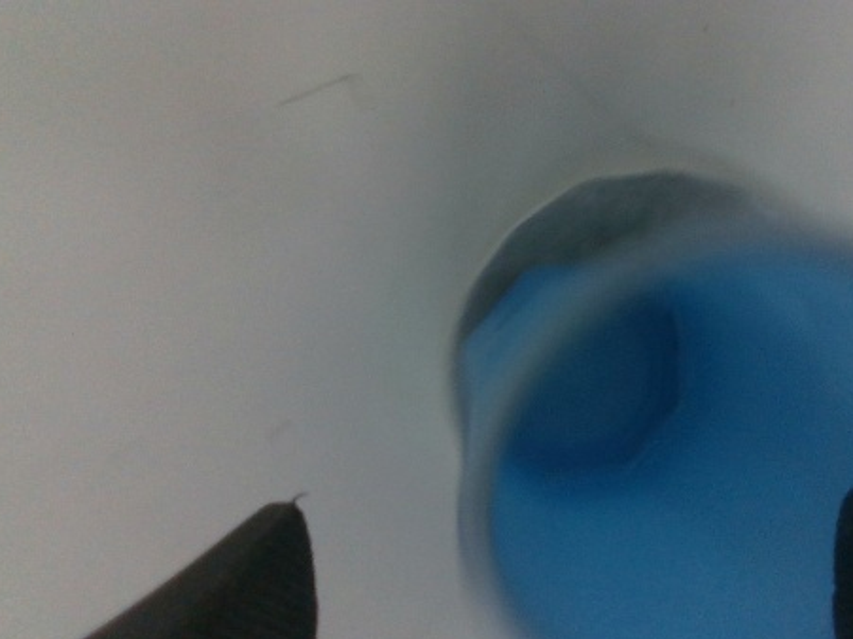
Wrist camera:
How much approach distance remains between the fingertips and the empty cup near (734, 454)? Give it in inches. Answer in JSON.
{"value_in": 2.7}

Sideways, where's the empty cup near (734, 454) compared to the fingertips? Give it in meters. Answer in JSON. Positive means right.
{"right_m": 0.038}

